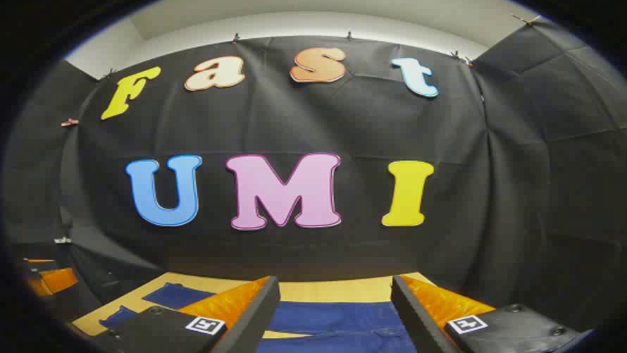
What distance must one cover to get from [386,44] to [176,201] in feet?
3.175

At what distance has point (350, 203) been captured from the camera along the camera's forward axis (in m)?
0.698

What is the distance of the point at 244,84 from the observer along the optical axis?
66.1cm

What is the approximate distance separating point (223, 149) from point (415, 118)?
63.9 centimetres

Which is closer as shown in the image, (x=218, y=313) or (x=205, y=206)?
(x=218, y=313)

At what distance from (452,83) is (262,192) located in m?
0.860

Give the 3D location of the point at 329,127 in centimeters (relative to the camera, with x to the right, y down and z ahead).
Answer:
(4.7, -17.0, 67.8)

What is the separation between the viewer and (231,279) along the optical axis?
2.294 feet

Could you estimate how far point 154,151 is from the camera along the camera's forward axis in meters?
0.608

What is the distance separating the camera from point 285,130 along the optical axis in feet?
2.188

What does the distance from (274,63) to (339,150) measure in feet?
1.358

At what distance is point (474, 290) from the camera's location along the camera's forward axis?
648 mm

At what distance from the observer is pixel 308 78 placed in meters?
0.666

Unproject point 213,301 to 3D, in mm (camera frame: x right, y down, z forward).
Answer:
(-54, 70, 91)

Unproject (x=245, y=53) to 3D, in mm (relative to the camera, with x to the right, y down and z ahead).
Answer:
(-252, -501, 672)

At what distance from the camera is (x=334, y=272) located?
72.1cm

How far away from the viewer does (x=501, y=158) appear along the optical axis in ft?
2.186

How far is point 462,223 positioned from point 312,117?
709 mm

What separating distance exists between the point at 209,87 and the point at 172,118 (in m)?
0.169
